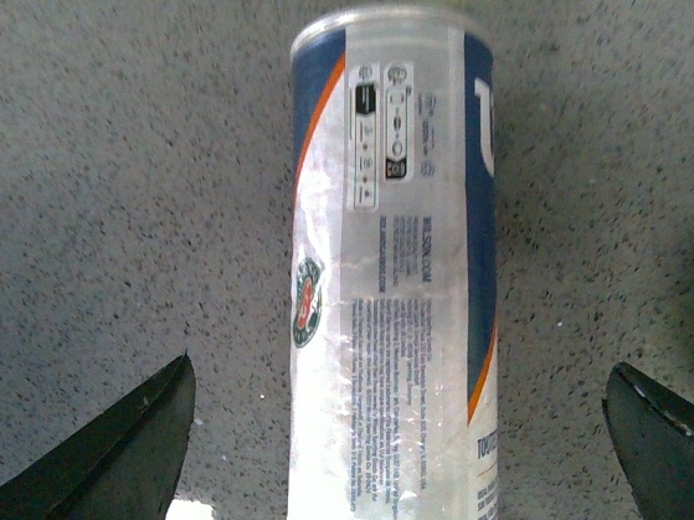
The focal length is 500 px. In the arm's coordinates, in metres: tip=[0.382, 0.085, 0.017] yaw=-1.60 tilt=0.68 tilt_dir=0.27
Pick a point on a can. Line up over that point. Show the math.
Can: at (387, 295)
Spot straight below the gripper: (413, 357)
Offset right in the picture ~ -0.008 m
Offset up in the picture ~ 0.019 m
Picture right, in the arm's axes = (cos(yaw), sin(yaw)) = (cos(-1.60), sin(-1.60)) = (-0.029, -1.000)
Picture up, in the arm's axes = (-sin(yaw), cos(yaw)) = (1.000, -0.029)
Move = offset right * picture right + offset up * picture up = -0.008 * (-0.029, -1.000) + 0.019 * (1.000, -0.029) = (0.019, 0.007) m
New position = tip + move = (0.382, 0.085) + (0.019, 0.007) = (0.401, 0.092) m
Distance to move = sqrt(0.019**2 + 0.007**2) = 0.02025 m
Already lined up (within 0.02 m)? 0.02025 >= 0.02, so no
